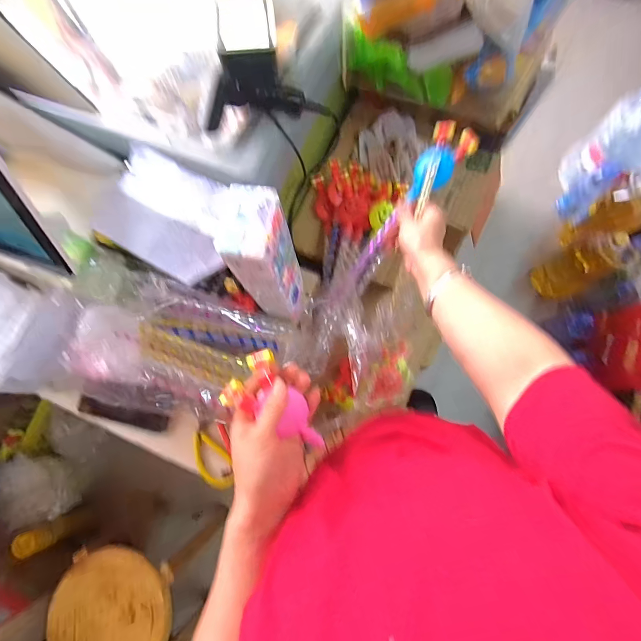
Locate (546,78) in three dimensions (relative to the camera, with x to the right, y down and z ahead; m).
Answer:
(0.538, -0.576, 0.866)

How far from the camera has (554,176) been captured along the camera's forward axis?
5.001ft

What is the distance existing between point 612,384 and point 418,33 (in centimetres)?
104.9

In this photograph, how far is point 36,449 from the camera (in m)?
1.205

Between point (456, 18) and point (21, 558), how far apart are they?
1.513 m

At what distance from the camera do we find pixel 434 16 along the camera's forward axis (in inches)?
21.39

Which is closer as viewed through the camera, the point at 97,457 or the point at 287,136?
the point at 287,136

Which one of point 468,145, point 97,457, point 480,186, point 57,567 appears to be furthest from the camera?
point 97,457

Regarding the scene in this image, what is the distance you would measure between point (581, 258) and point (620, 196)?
275 millimetres

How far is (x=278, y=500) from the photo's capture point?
344mm

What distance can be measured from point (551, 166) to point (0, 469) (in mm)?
2278

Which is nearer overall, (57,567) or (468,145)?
(468,145)

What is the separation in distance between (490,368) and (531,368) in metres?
0.042

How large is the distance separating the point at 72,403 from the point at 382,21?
31.11 inches

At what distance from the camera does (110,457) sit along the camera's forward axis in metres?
1.205

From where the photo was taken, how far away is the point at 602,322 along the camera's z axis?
3.962ft

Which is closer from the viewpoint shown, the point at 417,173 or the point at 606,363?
the point at 417,173

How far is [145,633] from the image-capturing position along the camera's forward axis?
0.819 metres

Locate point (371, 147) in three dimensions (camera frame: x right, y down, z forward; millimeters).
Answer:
(105, -353, 741)

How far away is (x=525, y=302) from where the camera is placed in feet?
5.438

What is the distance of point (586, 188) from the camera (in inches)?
52.80

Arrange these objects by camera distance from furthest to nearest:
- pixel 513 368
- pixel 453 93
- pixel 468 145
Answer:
pixel 453 93 > pixel 468 145 > pixel 513 368

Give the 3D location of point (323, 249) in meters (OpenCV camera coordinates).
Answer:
(0.005, -0.141, 0.722)
